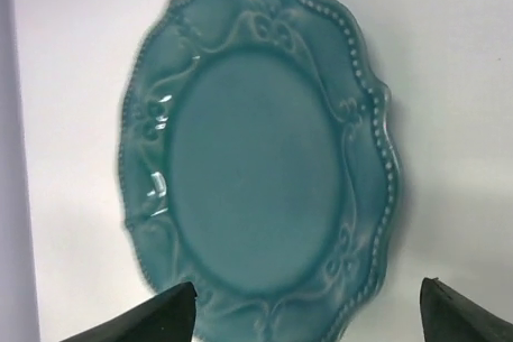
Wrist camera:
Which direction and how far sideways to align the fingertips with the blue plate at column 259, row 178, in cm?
Left 2.7 cm

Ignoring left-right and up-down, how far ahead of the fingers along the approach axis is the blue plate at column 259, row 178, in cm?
9.1 cm

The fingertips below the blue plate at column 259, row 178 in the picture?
Yes

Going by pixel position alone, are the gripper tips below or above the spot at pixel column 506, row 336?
Above

